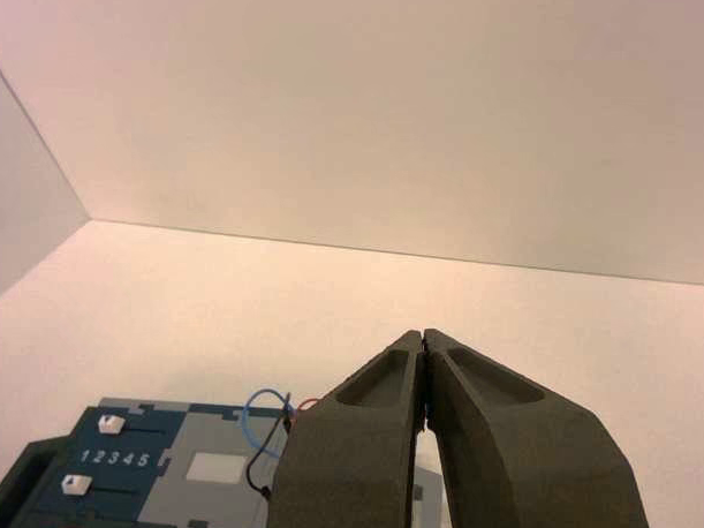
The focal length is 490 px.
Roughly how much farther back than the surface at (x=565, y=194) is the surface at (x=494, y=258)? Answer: about 10.2 cm
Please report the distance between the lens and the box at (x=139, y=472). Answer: about 44.2 cm
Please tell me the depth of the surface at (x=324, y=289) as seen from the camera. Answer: about 69.0 cm
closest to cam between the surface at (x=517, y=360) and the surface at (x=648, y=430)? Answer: the surface at (x=648, y=430)
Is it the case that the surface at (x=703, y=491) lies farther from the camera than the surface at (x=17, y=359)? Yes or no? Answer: no
